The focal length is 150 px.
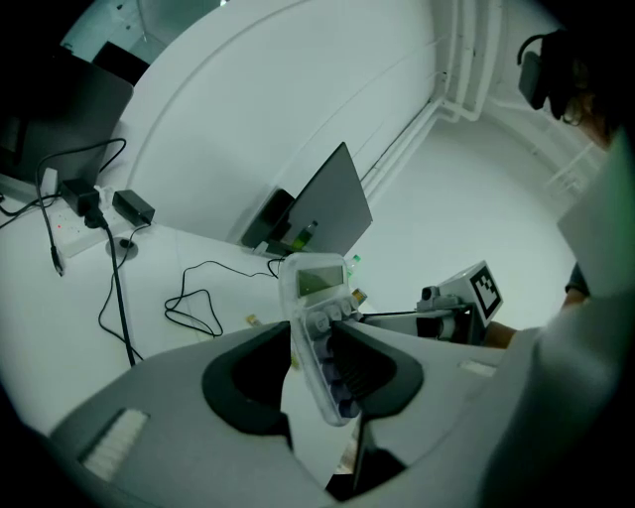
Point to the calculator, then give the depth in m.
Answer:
(320,337), 0.118 m

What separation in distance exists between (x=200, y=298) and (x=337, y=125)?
798 mm

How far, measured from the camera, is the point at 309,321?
0.120 m

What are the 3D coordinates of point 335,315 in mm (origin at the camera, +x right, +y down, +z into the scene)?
(18, 57, 130)

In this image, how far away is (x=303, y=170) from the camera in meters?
0.599

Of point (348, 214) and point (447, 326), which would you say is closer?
point (447, 326)

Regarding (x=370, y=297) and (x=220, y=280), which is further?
(x=370, y=297)

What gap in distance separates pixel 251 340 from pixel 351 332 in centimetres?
6.4

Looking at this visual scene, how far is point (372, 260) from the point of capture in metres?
1.189

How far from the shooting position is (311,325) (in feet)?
0.390

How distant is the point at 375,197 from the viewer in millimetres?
1147

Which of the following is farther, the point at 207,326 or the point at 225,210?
the point at 225,210

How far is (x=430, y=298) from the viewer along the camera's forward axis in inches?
7.42

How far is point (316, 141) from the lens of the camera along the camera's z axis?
0.541 metres

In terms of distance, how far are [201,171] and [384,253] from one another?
4.025ft

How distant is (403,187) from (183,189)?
1.448 metres

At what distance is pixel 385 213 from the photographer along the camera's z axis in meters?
1.179

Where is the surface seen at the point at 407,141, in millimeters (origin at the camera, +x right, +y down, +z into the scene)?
(724, -887, 920)
